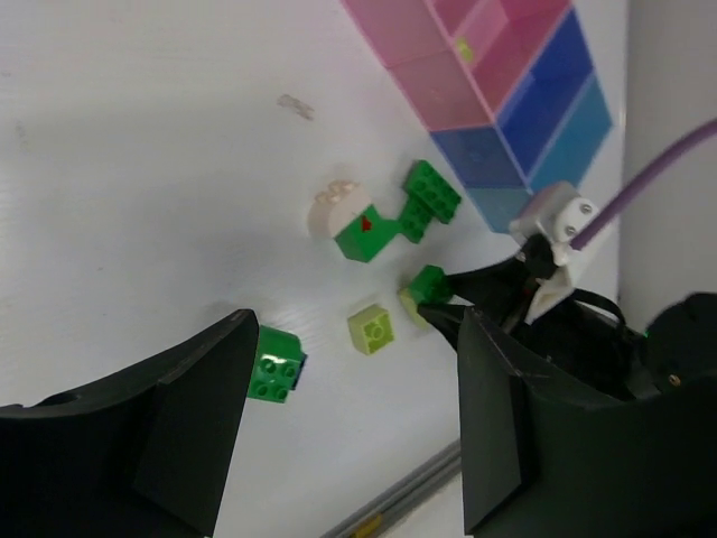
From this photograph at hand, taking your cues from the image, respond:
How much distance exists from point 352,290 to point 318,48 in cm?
19.9

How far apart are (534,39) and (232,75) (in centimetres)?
28.2

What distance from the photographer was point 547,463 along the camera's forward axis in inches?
2.78

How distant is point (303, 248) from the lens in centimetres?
35.7

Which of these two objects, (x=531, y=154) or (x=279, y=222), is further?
(x=531, y=154)

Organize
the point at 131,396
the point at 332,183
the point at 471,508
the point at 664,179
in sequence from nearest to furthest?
the point at 131,396, the point at 471,508, the point at 332,183, the point at 664,179

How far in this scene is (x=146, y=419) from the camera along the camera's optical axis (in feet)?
0.270

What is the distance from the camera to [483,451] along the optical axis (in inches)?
4.26

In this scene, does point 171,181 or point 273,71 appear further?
point 273,71

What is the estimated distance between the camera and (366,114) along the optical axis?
1.231 ft

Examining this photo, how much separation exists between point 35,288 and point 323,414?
24.2 centimetres

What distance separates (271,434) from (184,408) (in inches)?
11.41

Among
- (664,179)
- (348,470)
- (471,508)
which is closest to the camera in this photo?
(471,508)

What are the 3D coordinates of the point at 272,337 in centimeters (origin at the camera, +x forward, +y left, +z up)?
(30.8, 6.0, -4.5)

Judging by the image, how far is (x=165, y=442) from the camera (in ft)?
0.292

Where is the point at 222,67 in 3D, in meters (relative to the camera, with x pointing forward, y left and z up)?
(0.298, 0.093, 0.140)

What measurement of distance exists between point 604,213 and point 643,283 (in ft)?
2.076

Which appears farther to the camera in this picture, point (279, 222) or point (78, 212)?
point (279, 222)

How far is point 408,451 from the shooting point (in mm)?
472

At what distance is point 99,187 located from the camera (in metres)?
0.265

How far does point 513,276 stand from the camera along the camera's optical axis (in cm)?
33.2

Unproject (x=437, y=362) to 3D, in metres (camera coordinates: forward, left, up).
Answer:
(0.478, -0.086, -0.097)

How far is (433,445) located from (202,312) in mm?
315
